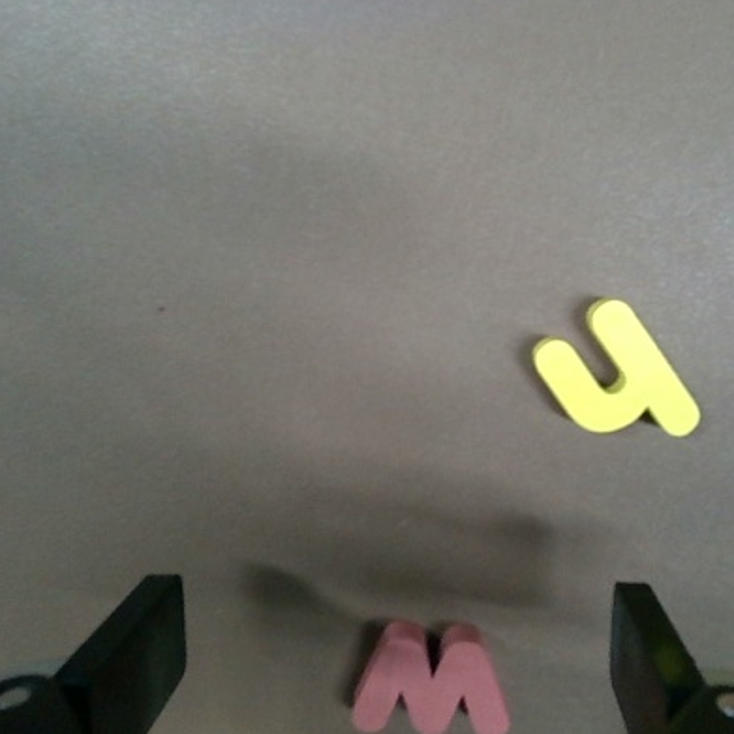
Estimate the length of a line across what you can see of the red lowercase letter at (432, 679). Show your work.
Real size ~ 3.1 cm
Endpoints: (361, 675), (498, 683)
Apparent size = sqrt((498 - 361)**2 + (683 - 675)**2) = 137 px
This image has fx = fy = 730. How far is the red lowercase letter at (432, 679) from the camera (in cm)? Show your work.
Distance from the camera = focal length * real size / apparent size = 730 * 3.1 / 137 = 16.5 cm
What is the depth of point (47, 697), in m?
0.104
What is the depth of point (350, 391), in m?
0.159
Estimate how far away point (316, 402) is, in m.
0.160
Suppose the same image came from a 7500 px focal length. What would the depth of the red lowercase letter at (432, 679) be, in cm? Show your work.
Distance from the camera = focal length * real size / apparent size = 7500 * 3.1 / 137 = 169.7 cm
